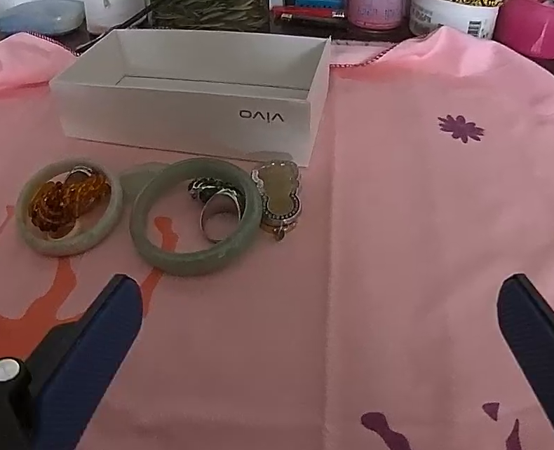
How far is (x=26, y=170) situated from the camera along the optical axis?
0.27m

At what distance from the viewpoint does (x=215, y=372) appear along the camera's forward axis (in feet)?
0.57

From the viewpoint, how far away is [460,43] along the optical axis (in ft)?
1.08

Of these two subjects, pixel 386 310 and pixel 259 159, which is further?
pixel 259 159

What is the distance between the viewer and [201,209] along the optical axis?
9.36 inches

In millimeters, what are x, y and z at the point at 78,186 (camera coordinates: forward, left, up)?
(224, 112, 18)

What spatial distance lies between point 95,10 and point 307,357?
0.43m

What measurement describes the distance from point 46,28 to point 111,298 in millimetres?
497

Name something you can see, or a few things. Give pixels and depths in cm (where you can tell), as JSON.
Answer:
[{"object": "yellowish pendant", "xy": [278, 196], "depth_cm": 23.0}, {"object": "silver ring", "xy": [220, 222]}, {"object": "pink cloth", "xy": [393, 191], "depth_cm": 24.2}, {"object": "amber bead bracelet", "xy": [70, 196]}]

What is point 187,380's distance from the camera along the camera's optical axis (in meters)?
0.17

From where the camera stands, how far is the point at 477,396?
0.16 meters

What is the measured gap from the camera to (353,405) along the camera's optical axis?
16.0 cm

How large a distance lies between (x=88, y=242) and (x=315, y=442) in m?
0.15

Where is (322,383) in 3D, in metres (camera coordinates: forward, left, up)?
(0.168, -0.017, -0.065)

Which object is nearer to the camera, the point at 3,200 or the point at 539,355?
the point at 539,355

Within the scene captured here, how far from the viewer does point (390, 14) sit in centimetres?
39.8

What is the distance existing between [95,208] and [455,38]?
318 mm

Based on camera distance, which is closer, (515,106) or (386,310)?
(386,310)
